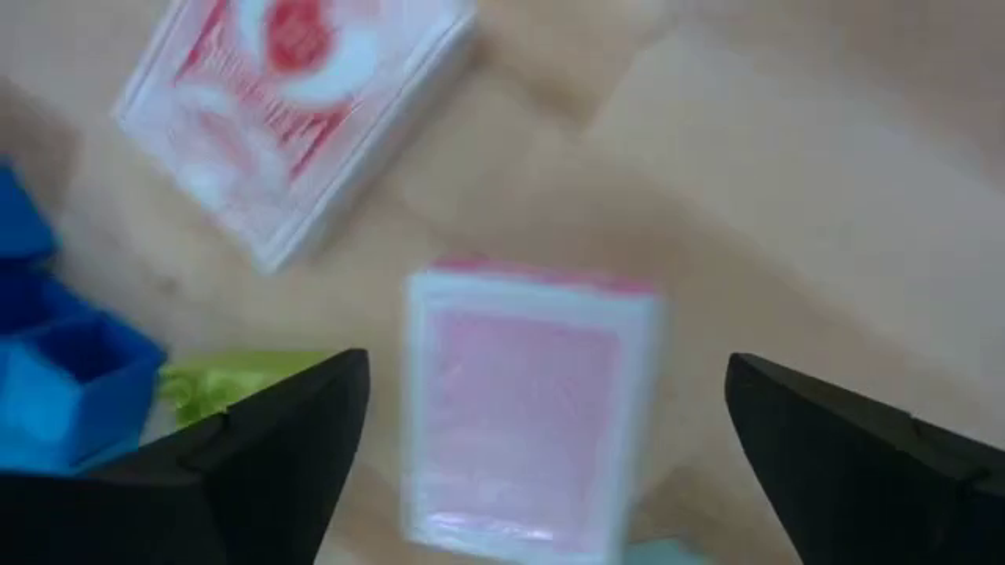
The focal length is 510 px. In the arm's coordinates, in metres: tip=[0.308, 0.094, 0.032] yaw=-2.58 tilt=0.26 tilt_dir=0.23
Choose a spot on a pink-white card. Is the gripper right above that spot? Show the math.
Pink-white card: pixel (526, 410)
Going straight down, the gripper lands at: (568, 327)
Error right in the picture ~ -0.011 m
Error up in the picture ~ -0.026 m
Picture right, in the arm's axes = (cos(yaw), sin(yaw)) = (cos(-2.58), sin(-2.58)) = (-0.846, -0.533)
Picture up, in the arm's axes = (-sin(yaw), cos(yaw)) = (0.533, -0.846)
Move = error right * picture right + error up * picture up = -0.011 * (-0.846, -0.533) + (-0.026) * (0.533, -0.846) = (-0.005, 0.028) m
Goal = tip + move = (0.308, 0.094) + (-0.005, 0.028) = (0.303, 0.122) m
Length of the move = sqrt((-0.005)**2 + 0.028**2) = 0.028 m
Lined up (within 0.02 m)? 0.028 >= 0.02, so no
